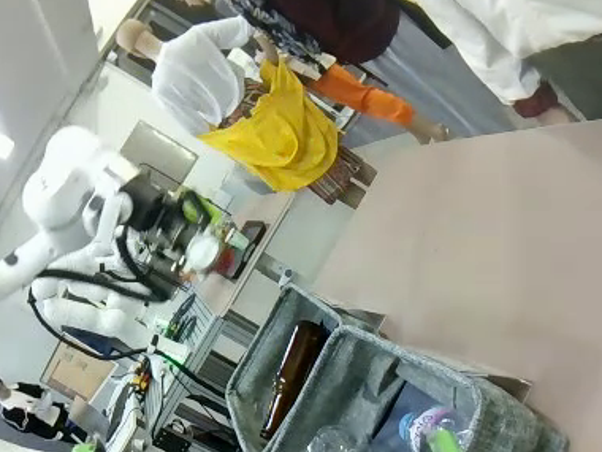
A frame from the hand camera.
> Estimate how far from the lens the surface at (425,226) is. Report lengths in cm. Digits only.
83
> Tell me how far into the scene the surface at (220,108) sits, measured from the camera. Report lengths in cm. Digits only.
237
> Can you see whether the surface at (463,270) or the surface at (293,126) is farther from the camera?
surface at (293,126)
> Which is the more distant of the surface at (22,337) and the surface at (70,197)?
surface at (22,337)
> Estimate the distance from the camera to the surface at (298,38). Report lengths in cm. Digits only.
204
> How far would I have to move to get from the surface at (298,38) to the surface at (220,108) in a straight line? Report lengths in cm. Digits only.
51
